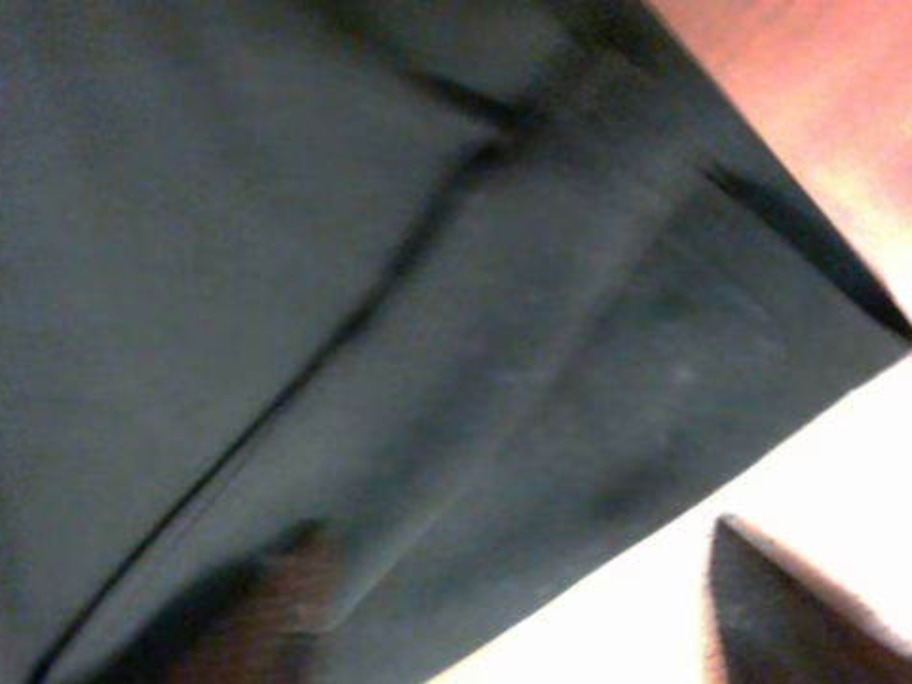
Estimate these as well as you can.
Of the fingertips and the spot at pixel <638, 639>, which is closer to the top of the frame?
The fingertips

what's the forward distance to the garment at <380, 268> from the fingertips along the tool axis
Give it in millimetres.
104 mm

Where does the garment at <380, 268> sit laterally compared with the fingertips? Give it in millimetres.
Left 40 mm

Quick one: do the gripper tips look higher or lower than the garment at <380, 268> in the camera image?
Lower

